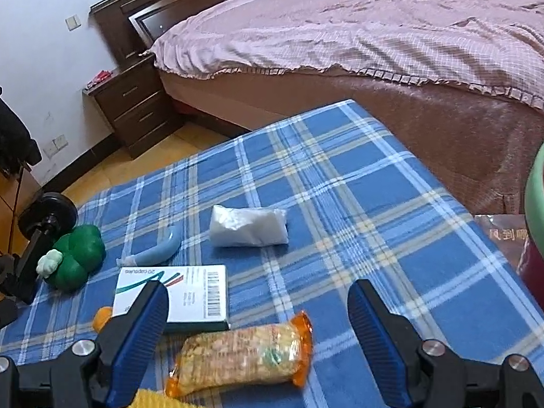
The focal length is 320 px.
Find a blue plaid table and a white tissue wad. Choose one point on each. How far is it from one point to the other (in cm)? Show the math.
Blue plaid table: at (359, 205), depth ≈ 27.2 cm
White tissue wad: at (248, 225), depth ≈ 26.5 cm
Difference across the image ≈ 9.9 cm
Depth difference = 27.2 - 26.5 = 0.7 cm
Straight-line distance = sqrt(difference across the image^2 + depth difference^2) = sqrt(9.9^2 + 0.7^2) = 9.9 cm
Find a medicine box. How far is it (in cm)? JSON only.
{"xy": [188, 299], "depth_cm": 22.4}
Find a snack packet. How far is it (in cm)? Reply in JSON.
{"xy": [243, 356], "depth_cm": 18.4}
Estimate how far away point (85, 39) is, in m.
1.668
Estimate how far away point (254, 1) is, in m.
1.757
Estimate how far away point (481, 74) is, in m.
0.487
